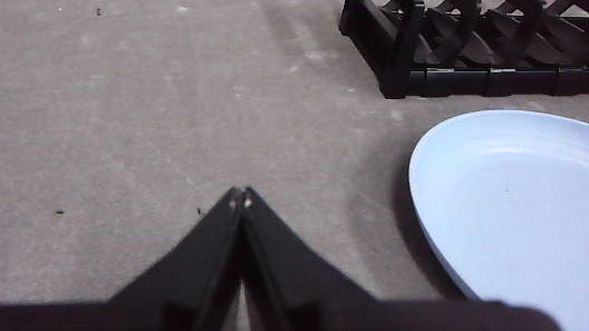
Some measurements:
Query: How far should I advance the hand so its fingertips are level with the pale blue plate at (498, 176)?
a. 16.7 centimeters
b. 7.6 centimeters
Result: a
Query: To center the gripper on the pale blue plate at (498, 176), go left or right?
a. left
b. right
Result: b
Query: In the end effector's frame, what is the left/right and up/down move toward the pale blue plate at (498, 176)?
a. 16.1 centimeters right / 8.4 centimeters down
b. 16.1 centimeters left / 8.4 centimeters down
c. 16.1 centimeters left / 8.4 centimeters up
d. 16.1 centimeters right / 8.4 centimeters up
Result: a
